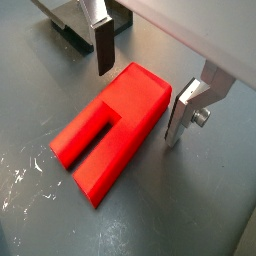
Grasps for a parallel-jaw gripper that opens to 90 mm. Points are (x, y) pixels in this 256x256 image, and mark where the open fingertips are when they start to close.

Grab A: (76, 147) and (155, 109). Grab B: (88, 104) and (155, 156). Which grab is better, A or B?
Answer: B

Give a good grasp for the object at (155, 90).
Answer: [[75, 110], [137, 197]]

